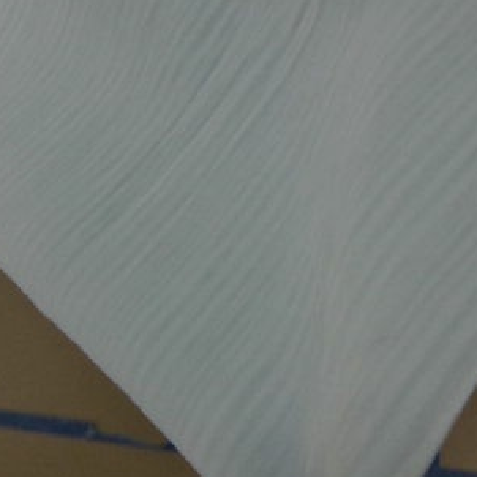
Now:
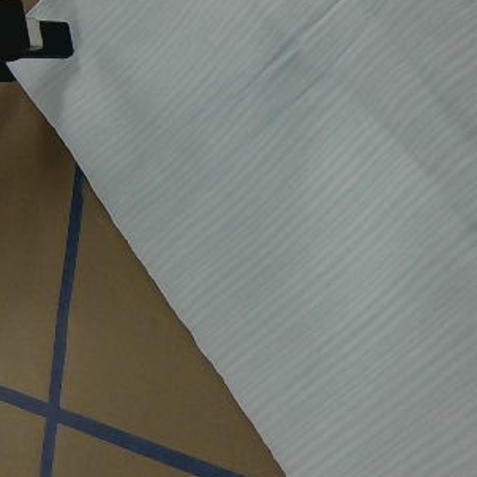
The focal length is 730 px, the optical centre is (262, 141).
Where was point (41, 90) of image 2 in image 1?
out of view
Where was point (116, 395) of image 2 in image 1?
out of view
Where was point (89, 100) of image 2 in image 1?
out of view
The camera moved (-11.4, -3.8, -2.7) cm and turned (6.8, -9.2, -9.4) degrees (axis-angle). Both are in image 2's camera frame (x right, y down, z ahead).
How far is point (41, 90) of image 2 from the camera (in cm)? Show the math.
Match in image 1: out of view, so can't triangulate
Depth ~ 48.5 cm
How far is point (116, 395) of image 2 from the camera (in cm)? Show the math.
Match in image 1: out of view, so can't triangulate
Depth ~ 45.3 cm
